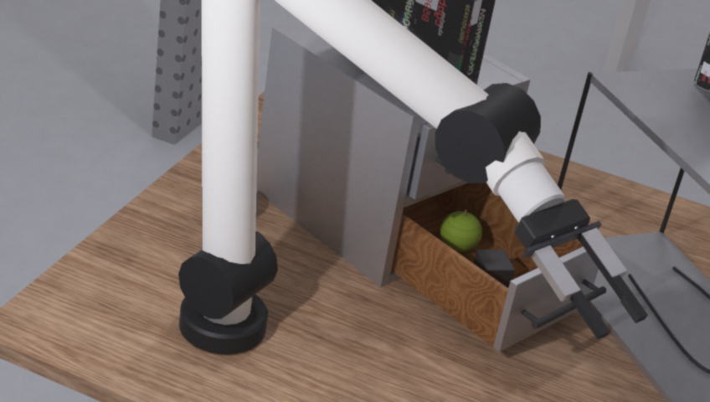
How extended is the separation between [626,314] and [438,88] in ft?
2.019

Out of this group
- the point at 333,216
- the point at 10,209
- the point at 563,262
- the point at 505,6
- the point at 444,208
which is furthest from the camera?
the point at 505,6

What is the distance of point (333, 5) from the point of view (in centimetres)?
142.0

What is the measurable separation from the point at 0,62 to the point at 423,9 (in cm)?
249.1

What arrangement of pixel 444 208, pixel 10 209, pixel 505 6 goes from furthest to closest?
pixel 505 6 → pixel 10 209 → pixel 444 208

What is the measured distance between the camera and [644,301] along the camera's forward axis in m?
1.907

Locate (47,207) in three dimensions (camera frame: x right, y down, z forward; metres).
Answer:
(-0.820, 0.017, 3.282)

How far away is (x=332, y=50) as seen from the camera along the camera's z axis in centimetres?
184.3

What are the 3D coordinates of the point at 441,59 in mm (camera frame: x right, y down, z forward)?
(102, -167, 1455)

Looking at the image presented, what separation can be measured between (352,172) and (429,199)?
0.222m

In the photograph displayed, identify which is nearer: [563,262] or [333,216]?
[563,262]

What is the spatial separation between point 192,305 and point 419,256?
1.158 ft

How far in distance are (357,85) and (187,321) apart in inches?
16.29

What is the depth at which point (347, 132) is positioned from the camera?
181.6 cm

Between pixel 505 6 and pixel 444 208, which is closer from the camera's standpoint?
pixel 444 208

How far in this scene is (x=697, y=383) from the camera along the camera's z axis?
1754 mm

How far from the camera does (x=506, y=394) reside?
5.549 ft

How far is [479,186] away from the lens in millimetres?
1951

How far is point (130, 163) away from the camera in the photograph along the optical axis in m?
3.523

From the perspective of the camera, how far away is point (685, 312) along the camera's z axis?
1897mm

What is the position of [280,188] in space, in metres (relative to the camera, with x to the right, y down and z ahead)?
(-0.119, -0.021, 1.979)

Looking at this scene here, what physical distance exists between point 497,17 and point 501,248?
9.758 feet

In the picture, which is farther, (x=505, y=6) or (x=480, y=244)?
(x=505, y=6)
